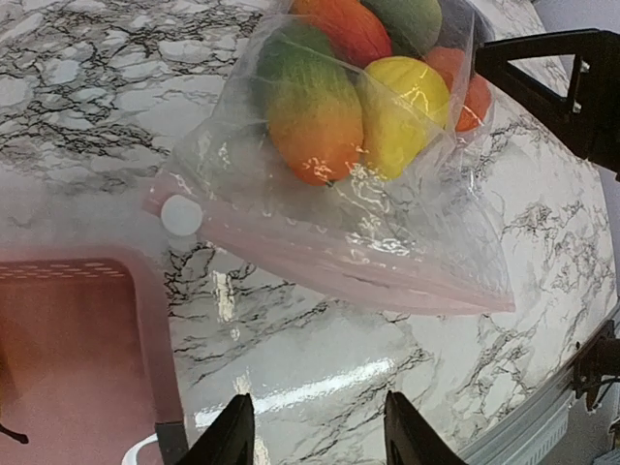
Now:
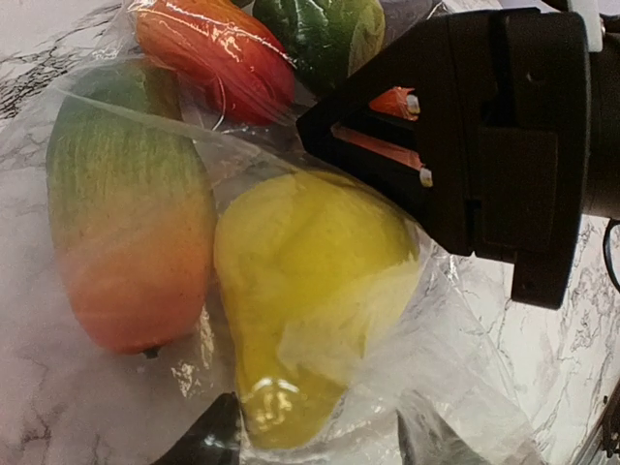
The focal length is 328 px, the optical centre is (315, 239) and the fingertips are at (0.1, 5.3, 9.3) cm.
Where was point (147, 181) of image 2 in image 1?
[340, 94]
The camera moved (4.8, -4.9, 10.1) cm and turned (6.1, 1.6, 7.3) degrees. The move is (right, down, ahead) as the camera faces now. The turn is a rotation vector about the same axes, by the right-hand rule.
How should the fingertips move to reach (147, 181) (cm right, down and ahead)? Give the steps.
Same point in image 1: (340, 94)
Lens distortion: too large to triangulate
Estimated depth ~ 8.5 cm
Right of the camera ~ -4.8 cm
Down from the camera ~ -1.7 cm
From the fingertips = (right, down, depth) - fingertips = (-4.8, -1.7, 8.5) - (0.1, 5.3, 9.3) = (-4.9, -7.0, -0.8) cm
Between the fingers? no
